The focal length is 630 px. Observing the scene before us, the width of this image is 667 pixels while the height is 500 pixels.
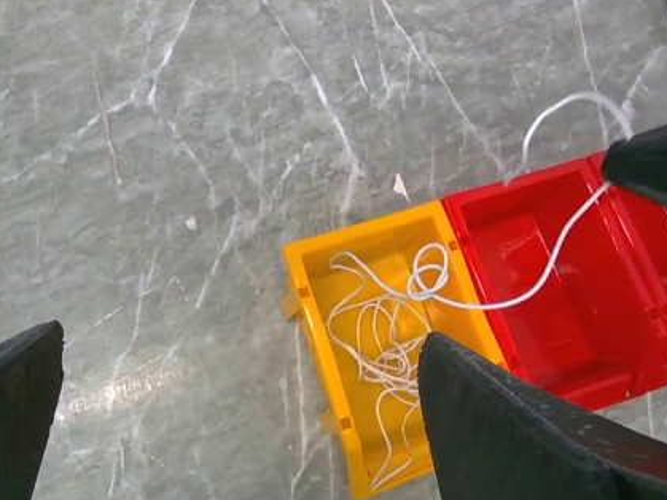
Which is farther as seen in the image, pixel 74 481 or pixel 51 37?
pixel 51 37

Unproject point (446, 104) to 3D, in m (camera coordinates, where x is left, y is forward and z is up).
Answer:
(-0.098, 0.567, 0.128)

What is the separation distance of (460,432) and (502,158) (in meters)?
0.475

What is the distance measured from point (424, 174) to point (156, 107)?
23.3 centimetres

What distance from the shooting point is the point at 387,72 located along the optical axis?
564 mm

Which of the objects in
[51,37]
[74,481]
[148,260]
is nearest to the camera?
[74,481]

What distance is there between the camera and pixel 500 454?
0.099 m

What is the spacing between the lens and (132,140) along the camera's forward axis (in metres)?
0.501

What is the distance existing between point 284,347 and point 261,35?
275 mm

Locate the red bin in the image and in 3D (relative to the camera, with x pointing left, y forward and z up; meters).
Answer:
(554, 341), at (-0.177, 0.523, -0.074)

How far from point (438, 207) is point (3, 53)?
379 mm

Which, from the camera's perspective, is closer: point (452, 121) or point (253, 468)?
point (253, 468)

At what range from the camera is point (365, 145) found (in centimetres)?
54.0

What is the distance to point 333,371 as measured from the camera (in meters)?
0.404

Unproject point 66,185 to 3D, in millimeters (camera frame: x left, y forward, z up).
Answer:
(214, 480, 52)

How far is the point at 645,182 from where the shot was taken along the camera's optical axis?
0.810ft

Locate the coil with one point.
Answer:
(387, 341)

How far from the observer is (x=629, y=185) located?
9.93 inches

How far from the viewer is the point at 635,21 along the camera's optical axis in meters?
0.631
